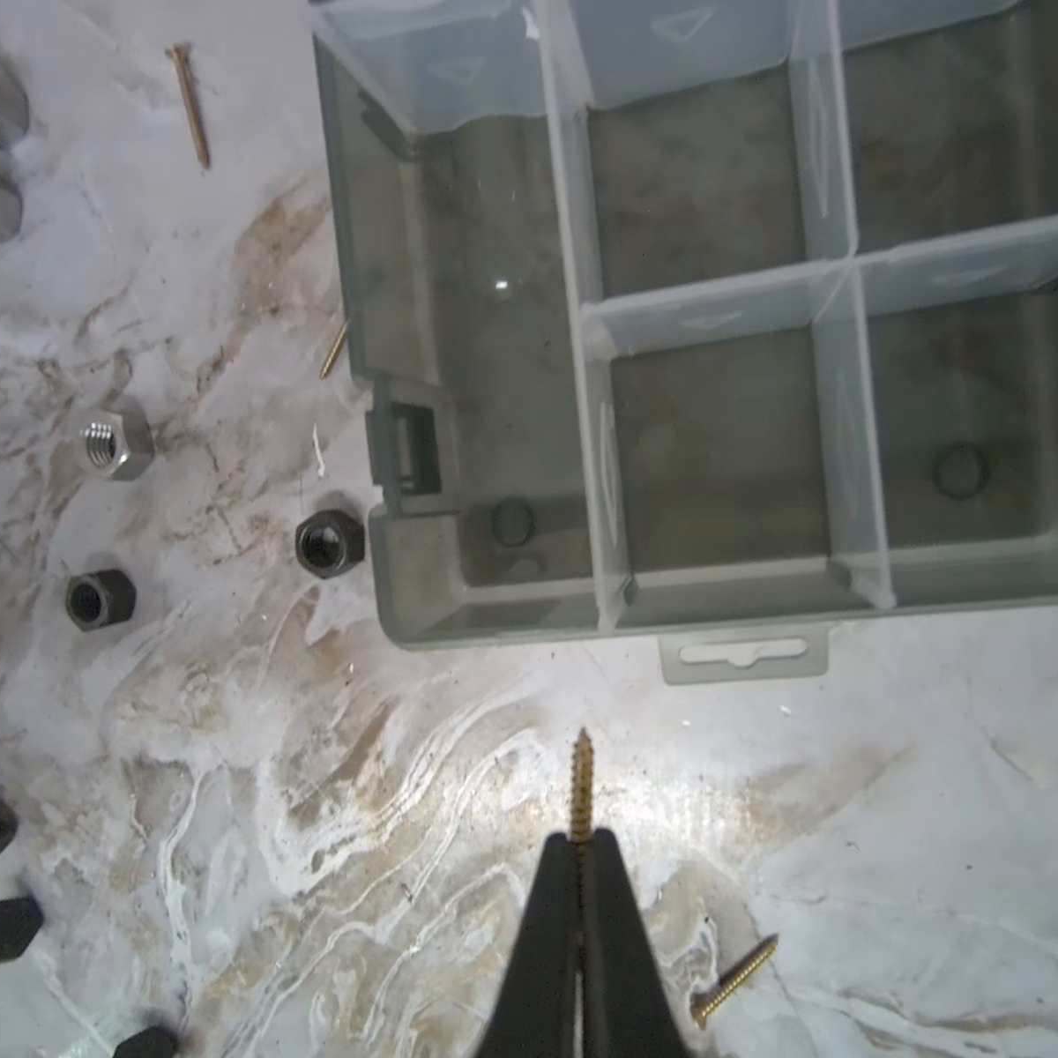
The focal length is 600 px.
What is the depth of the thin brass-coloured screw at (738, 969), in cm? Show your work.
Actual span ≈ 4.1 cm
Opposite edges: (693, 1018), (771, 934)
Span in pixels = sqrt((771 - 693)^2 + (1018 - 934)^2) = 115 px
Depth = focal length * actual span / span in pixels = 600 * 4.1 / 115 = 21.4 cm
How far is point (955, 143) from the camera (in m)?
0.17
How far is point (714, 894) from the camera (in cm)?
20.4
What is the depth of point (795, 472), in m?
0.19
